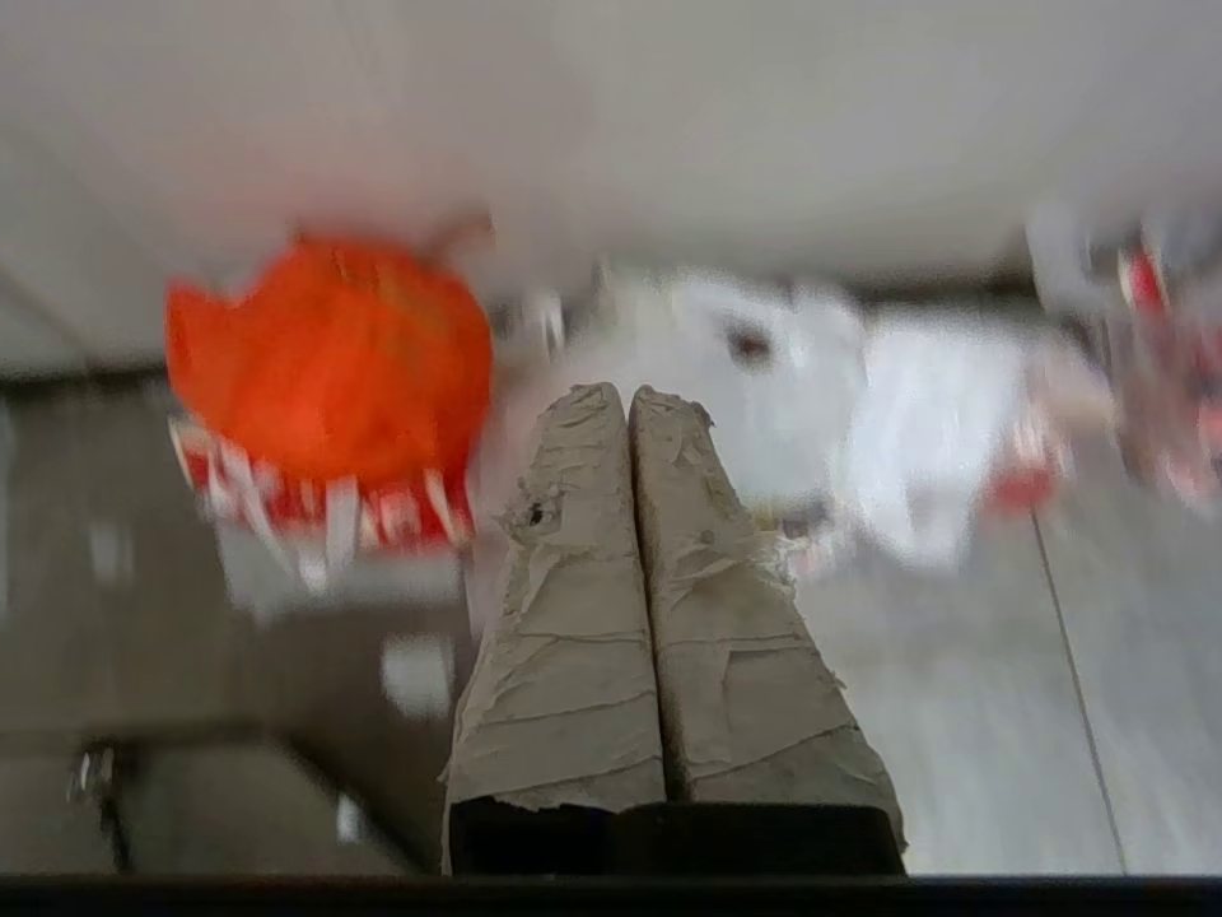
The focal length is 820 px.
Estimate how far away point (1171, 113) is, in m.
0.63
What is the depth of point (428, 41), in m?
0.51
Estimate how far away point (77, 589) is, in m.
0.86
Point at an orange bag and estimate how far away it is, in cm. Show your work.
Pixel: (331, 371)
Edge pixels: (167, 351), (490, 372)
Apparent size = √((490 − 167)² + (372 − 351)²) = 324 px
Actual size ≈ 24.1 cm
Depth = focal length × actual size / apparent size = 820 × 24.1 / 324 = 61.0 cm
